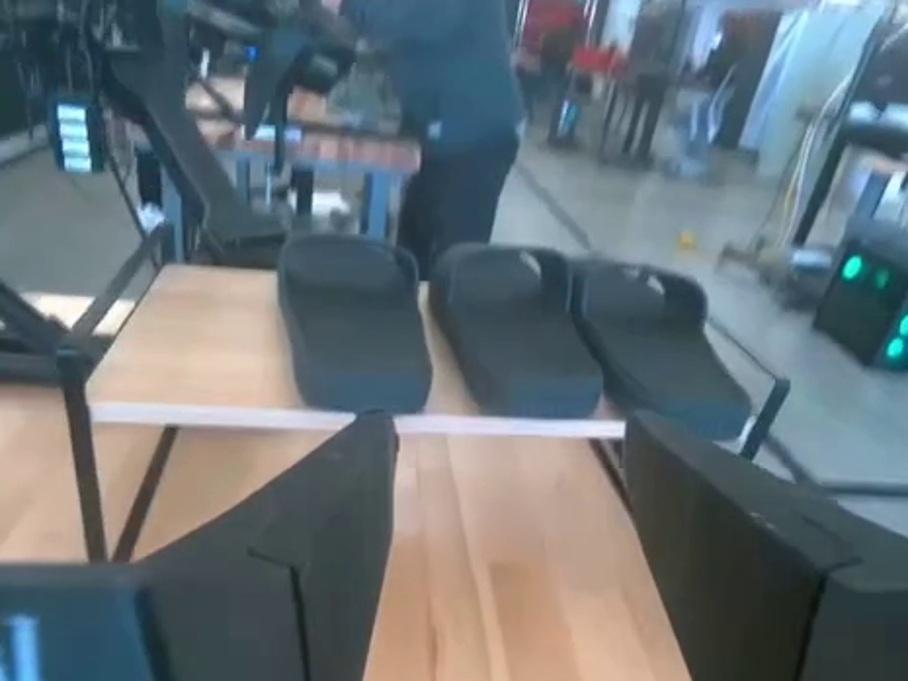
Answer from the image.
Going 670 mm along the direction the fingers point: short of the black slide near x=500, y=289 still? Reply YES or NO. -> NO
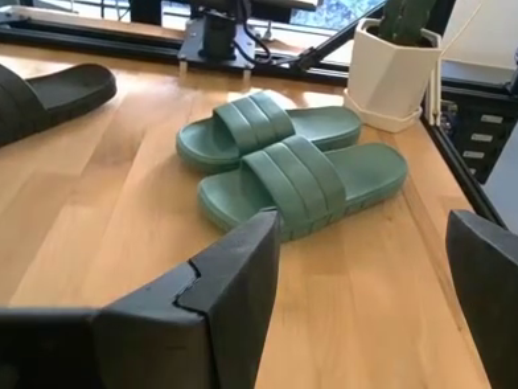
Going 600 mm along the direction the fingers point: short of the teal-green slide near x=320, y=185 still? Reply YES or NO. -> NO
